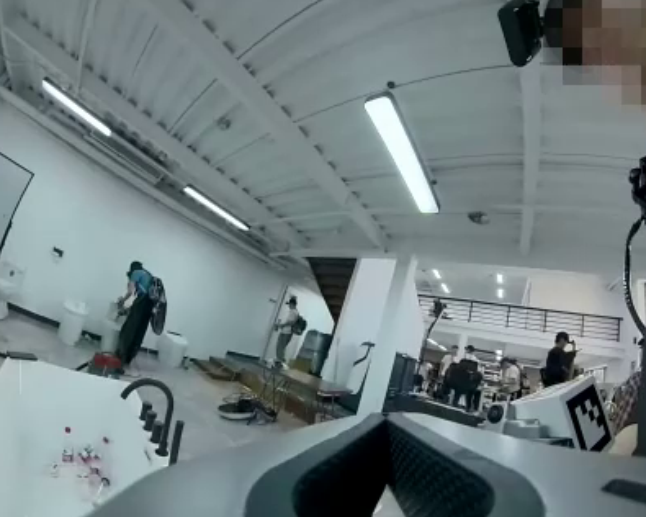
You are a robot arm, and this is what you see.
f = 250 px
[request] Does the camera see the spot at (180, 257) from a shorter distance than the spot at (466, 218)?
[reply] No
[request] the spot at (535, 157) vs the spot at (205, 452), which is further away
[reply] The spot at (205, 452)
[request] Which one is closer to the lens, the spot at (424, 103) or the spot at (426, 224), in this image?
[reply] The spot at (424, 103)
